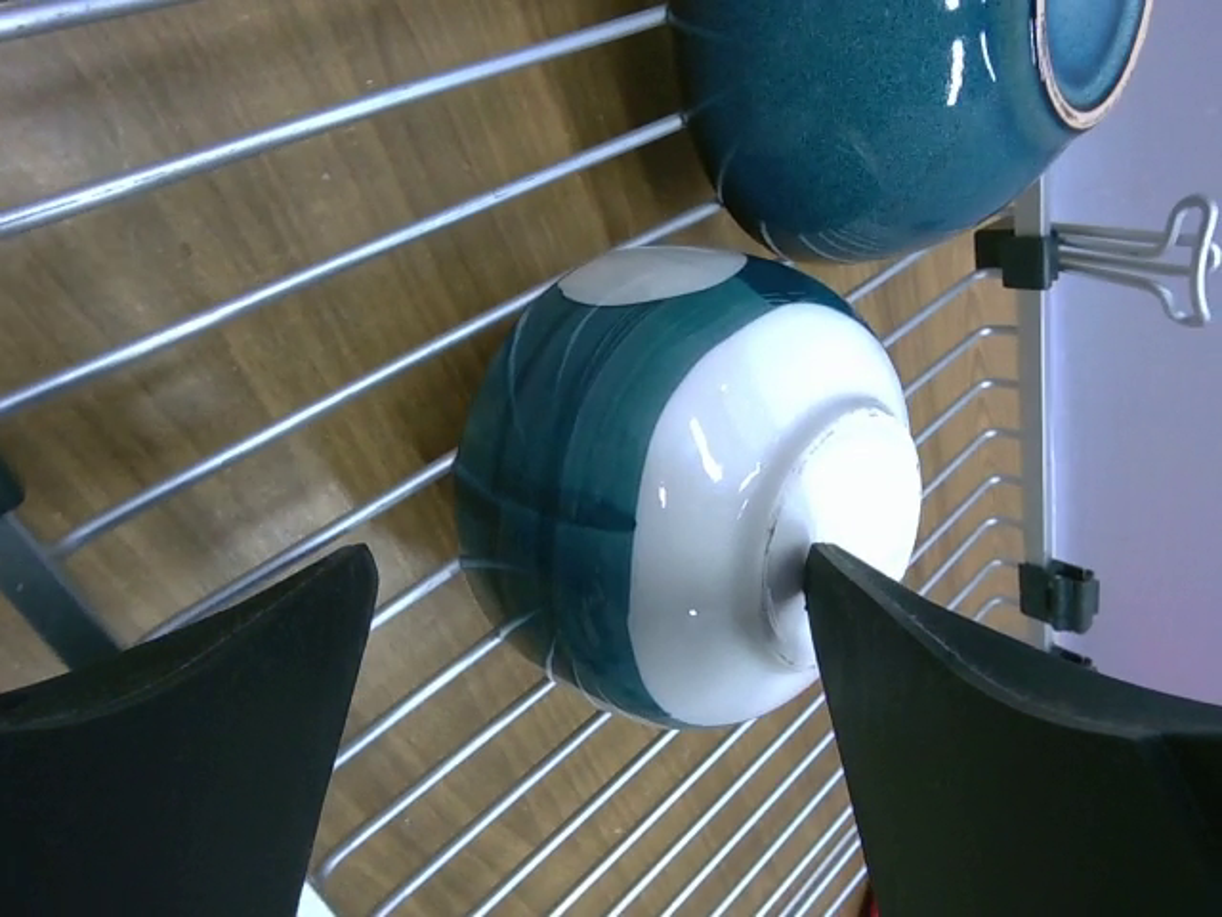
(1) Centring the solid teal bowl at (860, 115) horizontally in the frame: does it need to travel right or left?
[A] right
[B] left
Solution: B
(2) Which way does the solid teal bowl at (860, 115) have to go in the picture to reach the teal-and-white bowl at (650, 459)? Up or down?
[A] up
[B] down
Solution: B
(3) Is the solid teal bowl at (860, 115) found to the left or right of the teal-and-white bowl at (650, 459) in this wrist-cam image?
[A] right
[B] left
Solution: A
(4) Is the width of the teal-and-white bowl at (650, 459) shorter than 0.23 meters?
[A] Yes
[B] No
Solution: A
